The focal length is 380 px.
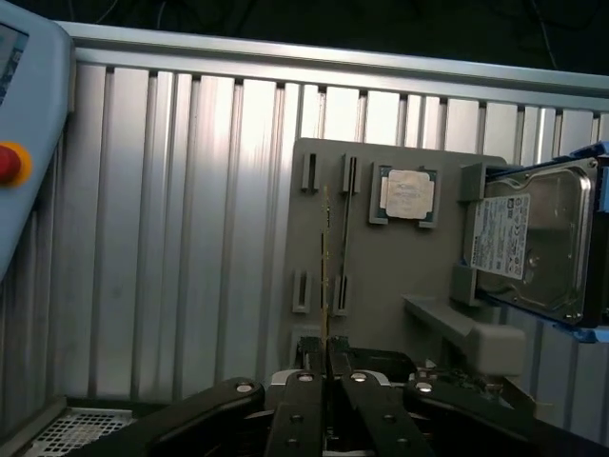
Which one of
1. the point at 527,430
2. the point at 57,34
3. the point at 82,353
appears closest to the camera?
the point at 527,430

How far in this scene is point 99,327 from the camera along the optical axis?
0.349 meters

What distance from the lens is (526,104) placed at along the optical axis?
1.211 feet

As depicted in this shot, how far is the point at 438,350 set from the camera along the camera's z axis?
0.359 meters

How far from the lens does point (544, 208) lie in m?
0.247

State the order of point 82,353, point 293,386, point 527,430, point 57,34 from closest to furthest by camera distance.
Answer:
point 527,430 < point 293,386 < point 57,34 < point 82,353

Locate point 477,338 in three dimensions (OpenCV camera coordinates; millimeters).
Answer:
(106, 64, 226)

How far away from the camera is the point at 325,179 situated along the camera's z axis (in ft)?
1.150

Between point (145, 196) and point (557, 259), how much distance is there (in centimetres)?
33.4

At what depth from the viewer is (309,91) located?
0.358m

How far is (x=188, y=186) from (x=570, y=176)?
30.0 centimetres

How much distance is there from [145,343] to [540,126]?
0.441m

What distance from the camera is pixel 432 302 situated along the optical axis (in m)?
0.351

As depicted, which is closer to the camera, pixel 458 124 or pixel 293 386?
pixel 293 386

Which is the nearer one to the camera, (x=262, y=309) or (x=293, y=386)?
(x=293, y=386)

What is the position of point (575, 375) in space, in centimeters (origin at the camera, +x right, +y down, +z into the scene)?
(28.2, 14.8, 38.4)

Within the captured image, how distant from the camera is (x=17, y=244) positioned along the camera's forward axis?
1.122ft

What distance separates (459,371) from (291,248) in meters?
0.183

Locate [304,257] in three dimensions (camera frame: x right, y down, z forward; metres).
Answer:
(0.000, 0.023, 0.350)

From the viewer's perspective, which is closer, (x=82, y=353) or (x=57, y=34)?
(x=57, y=34)

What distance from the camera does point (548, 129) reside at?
37.1 cm

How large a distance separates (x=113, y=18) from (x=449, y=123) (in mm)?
1215

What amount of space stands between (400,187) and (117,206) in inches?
10.32
